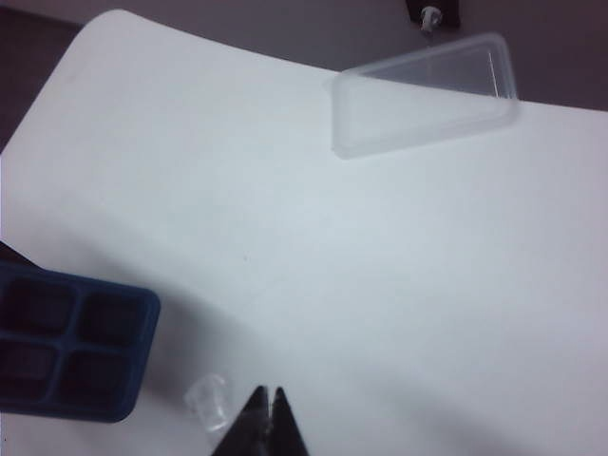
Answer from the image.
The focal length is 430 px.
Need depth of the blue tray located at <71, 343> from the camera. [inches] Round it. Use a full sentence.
From the viewpoint of this photo, the blue tray located at <71, 343> is 9in away.
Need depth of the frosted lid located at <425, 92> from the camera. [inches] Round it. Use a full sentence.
From the viewpoint of this photo, the frosted lid located at <425, 92> is 12in away.
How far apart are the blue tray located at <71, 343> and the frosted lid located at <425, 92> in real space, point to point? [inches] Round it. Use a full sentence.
In the real scene, the blue tray located at <71, 343> and the frosted lid located at <425, 92> are separated by 10in, point to point.
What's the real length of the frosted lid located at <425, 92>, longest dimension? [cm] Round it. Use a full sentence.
The object referred to as the frosted lid located at <425, 92> is roughly 12cm long.
